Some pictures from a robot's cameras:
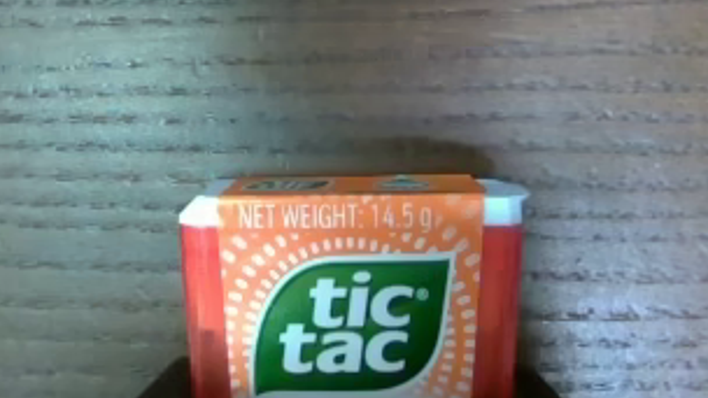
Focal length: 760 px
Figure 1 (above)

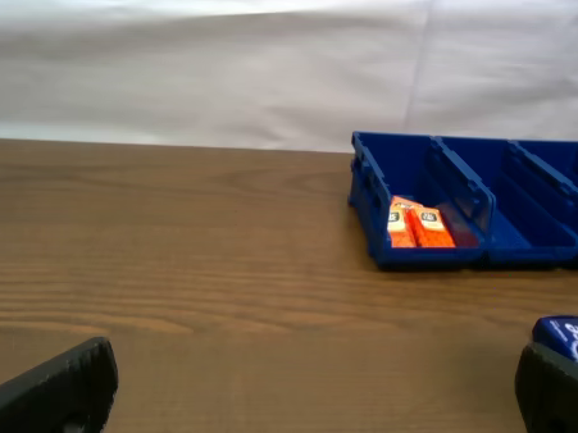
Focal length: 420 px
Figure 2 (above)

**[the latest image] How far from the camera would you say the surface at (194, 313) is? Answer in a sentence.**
The surface at (194, 313) lies at roughly 329 mm from the camera.

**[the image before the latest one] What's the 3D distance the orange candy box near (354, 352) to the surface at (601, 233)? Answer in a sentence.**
The distance separating the orange candy box near (354, 352) and the surface at (601, 233) is roughly 36 mm.

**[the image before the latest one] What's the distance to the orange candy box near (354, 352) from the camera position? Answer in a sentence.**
The depth at the orange candy box near (354, 352) is 81 mm.

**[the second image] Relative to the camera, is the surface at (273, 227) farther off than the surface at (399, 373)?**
yes

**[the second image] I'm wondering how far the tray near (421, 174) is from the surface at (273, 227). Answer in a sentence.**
As the crow flies, the surface at (273, 227) to the tray near (421, 174) is 190 mm.

